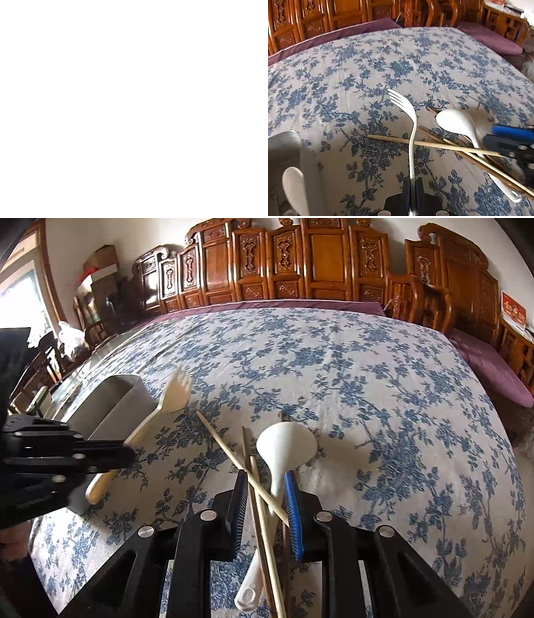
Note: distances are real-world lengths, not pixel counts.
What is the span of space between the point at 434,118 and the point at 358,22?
1085 mm

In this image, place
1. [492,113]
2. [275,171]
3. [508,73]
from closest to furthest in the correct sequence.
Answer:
[275,171], [492,113], [508,73]

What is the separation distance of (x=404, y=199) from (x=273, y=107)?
13.63 inches

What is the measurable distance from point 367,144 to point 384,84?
0.131 meters

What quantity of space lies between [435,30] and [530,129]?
55.4cm

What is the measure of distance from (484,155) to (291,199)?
256 millimetres

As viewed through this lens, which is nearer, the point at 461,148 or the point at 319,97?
the point at 461,148

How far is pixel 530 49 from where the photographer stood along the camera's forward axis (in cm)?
113.6

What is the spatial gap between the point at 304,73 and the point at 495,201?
18.43 inches

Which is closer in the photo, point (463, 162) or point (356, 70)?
point (463, 162)

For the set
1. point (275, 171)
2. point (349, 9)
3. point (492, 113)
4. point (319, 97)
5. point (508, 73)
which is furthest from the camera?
point (349, 9)

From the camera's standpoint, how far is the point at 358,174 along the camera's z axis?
183 mm

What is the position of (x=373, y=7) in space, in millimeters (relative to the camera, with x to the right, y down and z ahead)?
(-204, -742, 1016)

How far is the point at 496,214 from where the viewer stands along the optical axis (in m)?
0.141

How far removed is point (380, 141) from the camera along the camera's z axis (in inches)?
8.62

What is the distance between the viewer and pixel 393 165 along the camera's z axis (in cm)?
19.3

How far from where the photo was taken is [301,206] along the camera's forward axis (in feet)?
0.450

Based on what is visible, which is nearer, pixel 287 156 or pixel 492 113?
pixel 287 156

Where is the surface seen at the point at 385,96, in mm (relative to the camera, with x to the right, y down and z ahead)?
(-26, -21, 286)

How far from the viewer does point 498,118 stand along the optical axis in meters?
0.254

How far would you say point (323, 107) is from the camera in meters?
0.269

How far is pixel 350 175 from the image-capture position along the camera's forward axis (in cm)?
18.2

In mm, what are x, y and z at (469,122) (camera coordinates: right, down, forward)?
(94, 17, 211)
